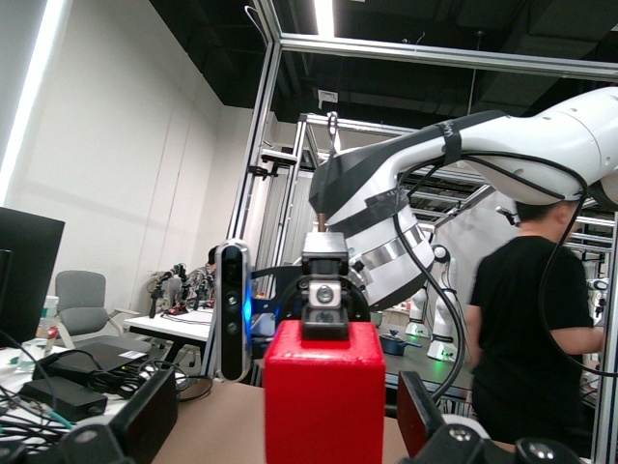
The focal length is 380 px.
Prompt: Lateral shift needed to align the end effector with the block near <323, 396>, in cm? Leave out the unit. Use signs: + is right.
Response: 1.5

